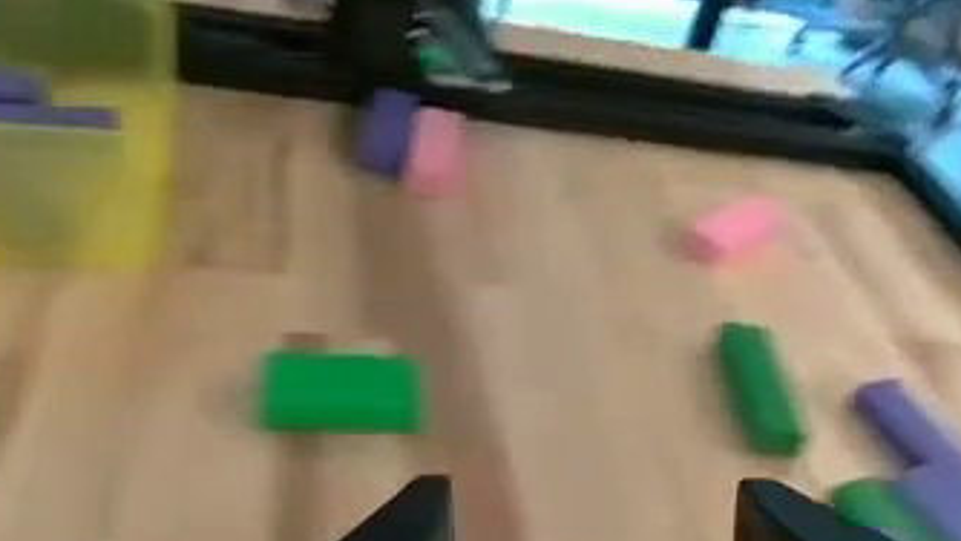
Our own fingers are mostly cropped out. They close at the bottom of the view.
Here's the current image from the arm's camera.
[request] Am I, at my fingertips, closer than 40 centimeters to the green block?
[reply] Yes
